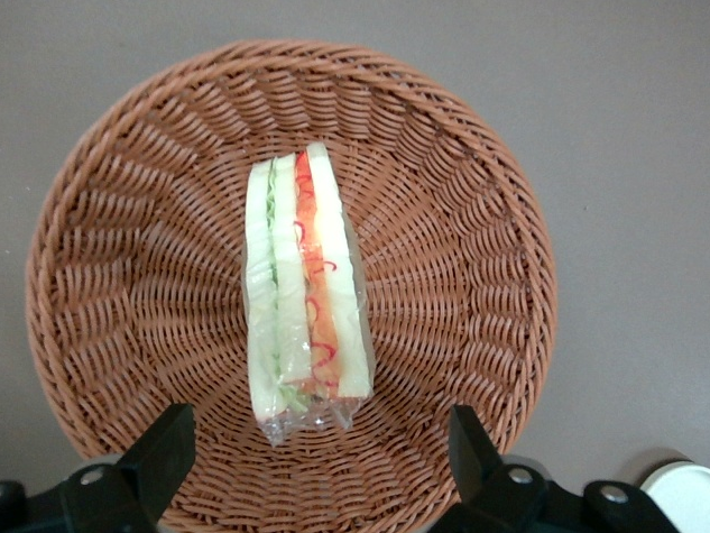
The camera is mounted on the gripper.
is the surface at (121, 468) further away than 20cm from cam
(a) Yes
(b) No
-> b
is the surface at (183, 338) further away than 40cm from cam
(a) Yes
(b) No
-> b
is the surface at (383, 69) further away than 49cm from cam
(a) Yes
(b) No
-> b
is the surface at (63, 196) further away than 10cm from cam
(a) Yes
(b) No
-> a
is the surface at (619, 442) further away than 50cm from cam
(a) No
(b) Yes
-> a
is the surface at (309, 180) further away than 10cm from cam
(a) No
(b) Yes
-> b
